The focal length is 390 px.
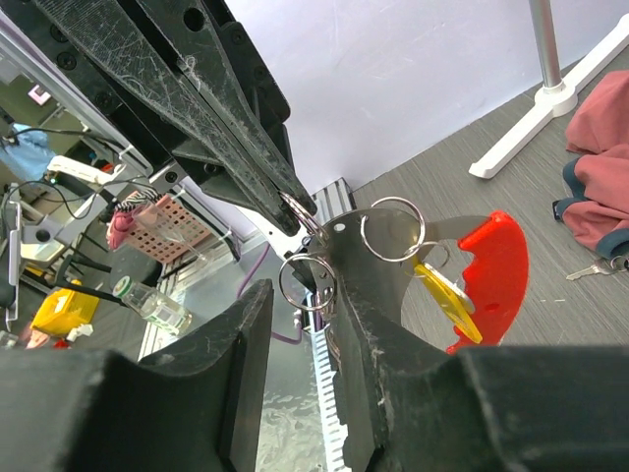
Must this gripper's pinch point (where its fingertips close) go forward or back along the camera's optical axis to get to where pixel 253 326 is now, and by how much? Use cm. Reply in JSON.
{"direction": "back", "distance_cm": 5.2}

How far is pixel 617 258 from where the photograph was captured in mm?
436

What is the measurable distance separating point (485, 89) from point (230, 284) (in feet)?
2.162

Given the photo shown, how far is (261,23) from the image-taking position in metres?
0.644

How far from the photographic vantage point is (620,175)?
0.443 meters

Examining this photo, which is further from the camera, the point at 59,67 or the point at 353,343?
the point at 59,67

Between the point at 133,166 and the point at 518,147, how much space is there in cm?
69.4

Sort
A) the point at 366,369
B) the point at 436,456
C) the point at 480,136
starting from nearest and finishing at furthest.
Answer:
the point at 436,456
the point at 366,369
the point at 480,136

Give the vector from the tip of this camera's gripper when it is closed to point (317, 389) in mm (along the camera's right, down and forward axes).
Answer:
(15, 200, 413)

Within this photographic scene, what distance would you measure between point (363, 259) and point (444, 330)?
1.322ft

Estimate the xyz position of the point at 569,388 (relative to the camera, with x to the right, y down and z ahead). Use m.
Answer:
(0.022, 0.013, 0.032)

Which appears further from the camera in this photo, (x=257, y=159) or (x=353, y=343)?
(x=257, y=159)

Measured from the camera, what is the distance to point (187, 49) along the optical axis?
0.136 metres

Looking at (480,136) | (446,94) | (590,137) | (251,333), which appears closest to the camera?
(251,333)

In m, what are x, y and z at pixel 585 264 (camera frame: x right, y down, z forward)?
(0.329, 0.028, 0.456)

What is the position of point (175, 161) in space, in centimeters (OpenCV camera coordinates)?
(-6.6, -3.9, 19.1)

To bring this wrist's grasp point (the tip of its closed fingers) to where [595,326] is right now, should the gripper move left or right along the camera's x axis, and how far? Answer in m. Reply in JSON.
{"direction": "right", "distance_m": 0.311}

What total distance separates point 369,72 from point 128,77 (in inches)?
25.72

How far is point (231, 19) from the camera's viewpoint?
17.1 centimetres

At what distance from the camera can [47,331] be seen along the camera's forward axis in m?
2.914

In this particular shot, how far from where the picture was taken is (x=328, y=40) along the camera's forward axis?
0.670 m

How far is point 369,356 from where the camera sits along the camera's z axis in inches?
2.97

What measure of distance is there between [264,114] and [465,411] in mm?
170

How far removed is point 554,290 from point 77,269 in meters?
3.193

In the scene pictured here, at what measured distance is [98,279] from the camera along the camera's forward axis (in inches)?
107.19

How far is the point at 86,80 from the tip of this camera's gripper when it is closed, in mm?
119

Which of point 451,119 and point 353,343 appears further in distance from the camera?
point 451,119
